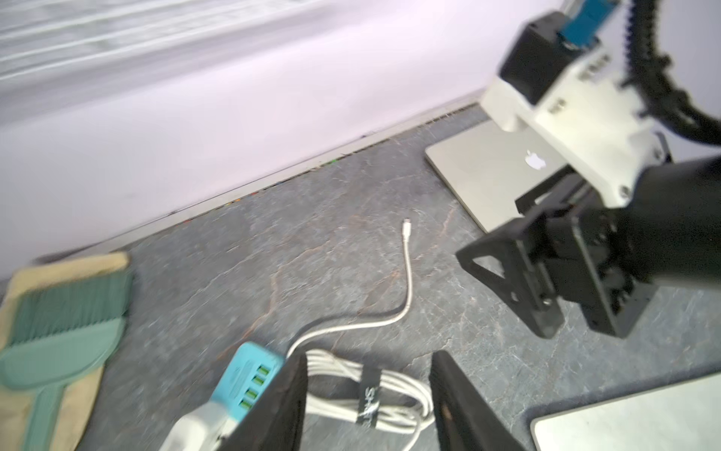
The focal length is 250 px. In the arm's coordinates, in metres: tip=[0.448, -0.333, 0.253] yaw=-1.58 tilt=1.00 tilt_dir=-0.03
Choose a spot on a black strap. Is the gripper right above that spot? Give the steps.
Black strap: at (366, 394)
Where the gripper would land: (356, 377)
Offset right in the image ≈ 0.011 m
Offset up in the image ≈ -0.015 m
Image right, in the arm's axes = (cos(yaw), sin(yaw)) = (cos(-1.58), sin(-1.58)) = (-0.009, -1.000)
Image up, in the arm's axes = (-sin(yaw), cos(yaw)) = (1.000, -0.009)
Move = offset right × image right + offset up × image up = 0.011 × (-0.009, -1.000) + (-0.015) × (1.000, -0.009) = (-0.015, -0.011) m
Goal = tip + move = (0.448, -0.333) + (-0.015, -0.011) = (0.433, -0.344) m
Distance to move = √((-0.015)² + (-0.011)²) = 0.019 m
Lined up (within 0.02 m)? 0.019 < 0.02, so yes
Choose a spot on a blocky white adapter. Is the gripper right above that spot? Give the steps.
Blocky white adapter: at (195, 426)
Where the gripper would land: (356, 377)
Offset right in the image ≈ -0.143 m
Offset up in the image ≈ -0.036 m
Image right, in the arm's axes = (cos(yaw), sin(yaw)) = (cos(-1.58), sin(-1.58)) = (-0.009, -1.000)
Image up, in the arm's axes = (-sin(yaw), cos(yaw)) = (1.000, -0.009)
Move = offset right × image right + offset up × image up = -0.143 × (-0.009, -1.000) + (-0.036) × (1.000, -0.009) = (-0.035, 0.143) m
Goal = tip + move = (0.448, -0.333) + (-0.035, 0.143) = (0.413, -0.190) m
Distance to move = √((-0.035)² + 0.143²) = 0.147 m
Lined up (within 0.02 m)? 0.147 ≥ 0.02, so no
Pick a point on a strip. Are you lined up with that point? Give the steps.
Strip: at (243, 363)
Where the gripper would land: (356, 377)
Offset right in the image ≈ -0.123 m
Offset up in the image ≈ 0.012 m
Image right, in the arm's axes = (cos(yaw), sin(yaw)) = (cos(-1.58), sin(-1.58)) = (-0.009, -1.000)
Image up, in the arm's axes = (-sin(yaw), cos(yaw)) = (1.000, -0.009)
Move = offset right × image right + offset up × image up = -0.123 × (-0.009, -1.000) + 0.012 × (1.000, -0.009) = (0.013, 0.123) m
Goal = tip + move = (0.448, -0.333) + (0.013, 0.123) = (0.461, -0.210) m
Distance to move = √(0.013² + 0.123²) = 0.124 m
Lined up (within 0.02 m)? 0.124 ≥ 0.02, so no
